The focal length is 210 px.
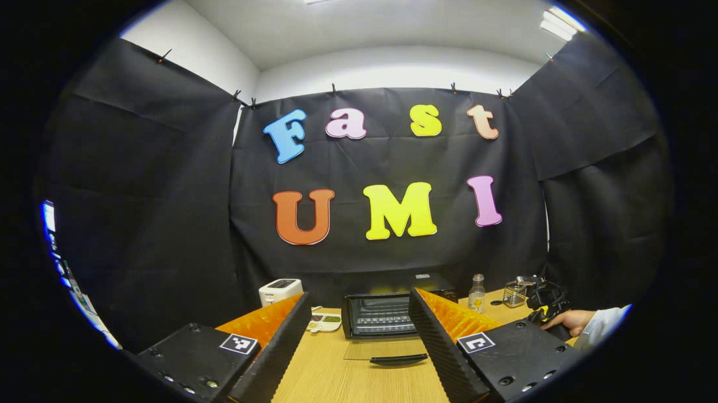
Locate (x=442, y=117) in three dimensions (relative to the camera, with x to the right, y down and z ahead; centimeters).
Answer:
(46.4, -53.8, 101.6)

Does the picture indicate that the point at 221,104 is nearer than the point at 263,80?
Yes

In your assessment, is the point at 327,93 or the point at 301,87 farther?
the point at 301,87

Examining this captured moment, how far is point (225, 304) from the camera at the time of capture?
718 mm

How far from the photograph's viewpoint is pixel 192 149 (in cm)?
71.9

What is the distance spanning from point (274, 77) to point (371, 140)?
1613mm

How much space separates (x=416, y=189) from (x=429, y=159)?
19.3cm

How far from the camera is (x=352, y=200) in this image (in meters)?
0.969

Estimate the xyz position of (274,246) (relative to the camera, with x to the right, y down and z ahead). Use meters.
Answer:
(-0.399, 0.241, 0.913)

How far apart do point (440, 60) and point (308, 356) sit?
2.451 meters

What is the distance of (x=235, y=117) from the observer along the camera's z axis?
1.018 metres

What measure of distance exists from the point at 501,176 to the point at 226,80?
2262 millimetres

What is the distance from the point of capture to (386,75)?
147.2cm

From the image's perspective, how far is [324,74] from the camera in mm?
1576

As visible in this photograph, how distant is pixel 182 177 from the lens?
25.98 inches

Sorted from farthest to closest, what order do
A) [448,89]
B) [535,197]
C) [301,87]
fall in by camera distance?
[301,87] → [448,89] → [535,197]

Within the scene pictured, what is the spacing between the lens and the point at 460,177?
94.2cm

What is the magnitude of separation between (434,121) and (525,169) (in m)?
0.585

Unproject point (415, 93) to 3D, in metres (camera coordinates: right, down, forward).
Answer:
(0.335, -0.739, 1.061)

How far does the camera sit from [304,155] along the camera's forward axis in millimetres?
1026

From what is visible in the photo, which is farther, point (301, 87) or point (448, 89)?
point (301, 87)

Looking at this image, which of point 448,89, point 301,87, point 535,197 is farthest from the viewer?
point 301,87

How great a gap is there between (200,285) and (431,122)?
1455mm
